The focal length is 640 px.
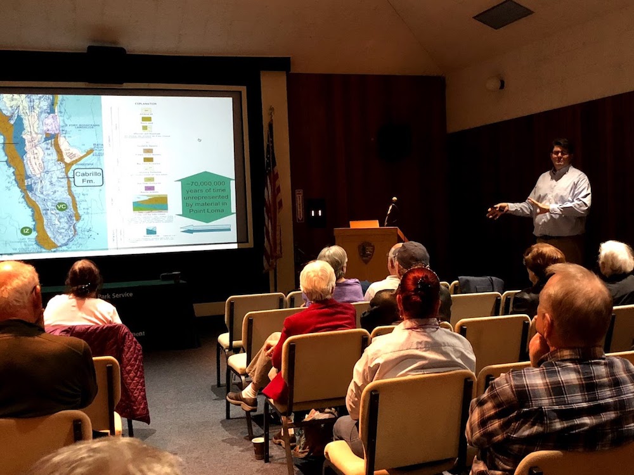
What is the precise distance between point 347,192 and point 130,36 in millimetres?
3348

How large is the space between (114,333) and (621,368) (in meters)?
2.66

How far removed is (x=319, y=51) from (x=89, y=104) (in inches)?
116

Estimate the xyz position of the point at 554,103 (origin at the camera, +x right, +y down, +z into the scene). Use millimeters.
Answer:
(2621, -1480, 7109)

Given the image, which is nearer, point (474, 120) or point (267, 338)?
point (267, 338)

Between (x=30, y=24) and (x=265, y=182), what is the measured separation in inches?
125

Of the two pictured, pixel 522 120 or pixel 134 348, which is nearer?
pixel 134 348

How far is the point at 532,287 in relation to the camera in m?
3.82

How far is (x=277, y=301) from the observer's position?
4.75m

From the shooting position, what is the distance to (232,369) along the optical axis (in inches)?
165

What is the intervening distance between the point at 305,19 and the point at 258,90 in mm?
1055

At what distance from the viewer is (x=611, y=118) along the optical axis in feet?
20.8

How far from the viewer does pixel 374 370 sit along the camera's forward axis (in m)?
2.43

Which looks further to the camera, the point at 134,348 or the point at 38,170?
the point at 38,170

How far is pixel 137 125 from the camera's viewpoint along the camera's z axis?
24.7 ft

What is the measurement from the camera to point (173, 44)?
769cm

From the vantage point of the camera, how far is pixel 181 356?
6.33 meters

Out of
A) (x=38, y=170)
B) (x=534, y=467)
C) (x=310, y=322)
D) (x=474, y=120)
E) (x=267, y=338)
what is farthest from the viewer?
(x=474, y=120)

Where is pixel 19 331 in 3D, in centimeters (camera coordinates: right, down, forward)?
(-101, 32, 219)

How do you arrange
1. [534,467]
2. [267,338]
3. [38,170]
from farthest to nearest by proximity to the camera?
[38,170] > [267,338] > [534,467]

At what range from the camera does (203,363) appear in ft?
19.8

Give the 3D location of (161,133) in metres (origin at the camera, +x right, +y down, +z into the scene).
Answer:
(-1.84, -1.24, 7.64)

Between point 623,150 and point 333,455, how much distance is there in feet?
16.5
